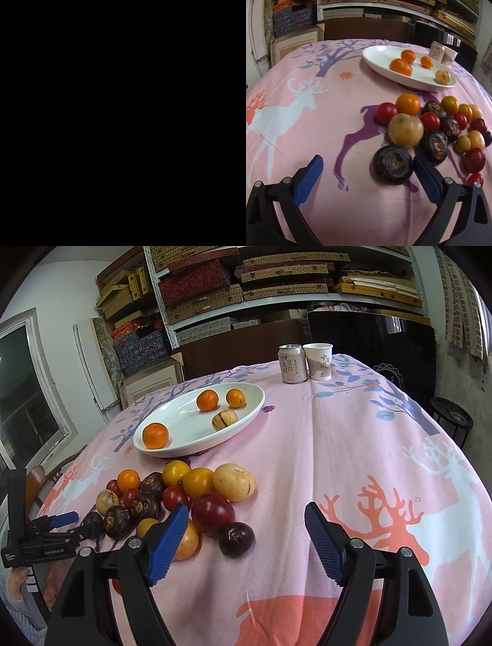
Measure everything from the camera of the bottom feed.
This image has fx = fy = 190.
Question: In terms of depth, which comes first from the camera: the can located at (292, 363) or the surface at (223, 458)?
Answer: surface at (223, 458)

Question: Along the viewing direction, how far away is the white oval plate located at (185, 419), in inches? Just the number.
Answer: 15.0

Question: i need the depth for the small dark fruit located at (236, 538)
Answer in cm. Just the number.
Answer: 14.1

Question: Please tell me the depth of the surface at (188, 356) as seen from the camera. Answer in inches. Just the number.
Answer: 44.6

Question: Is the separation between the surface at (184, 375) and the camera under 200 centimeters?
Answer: Yes

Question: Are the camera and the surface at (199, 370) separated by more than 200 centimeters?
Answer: No

